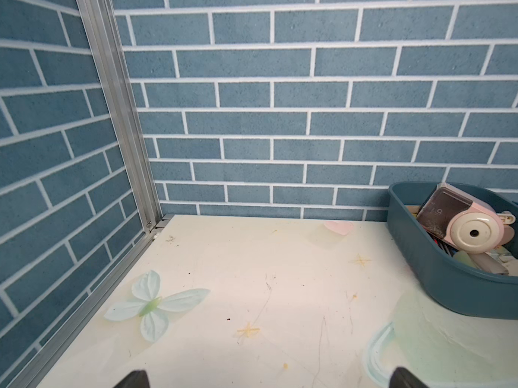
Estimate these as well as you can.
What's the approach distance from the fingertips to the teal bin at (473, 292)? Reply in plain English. The axial distance from the jaws to the teal bin at (473, 292) is 13.8 cm.
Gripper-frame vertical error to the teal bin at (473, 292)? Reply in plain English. The gripper's vertical error to the teal bin at (473, 292), expressed in its own frame, is 8.0 cm down.
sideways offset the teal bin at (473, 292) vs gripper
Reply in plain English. The lateral shift required before the jaws line up with the teal bin at (473, 292) is 20.9 cm right.
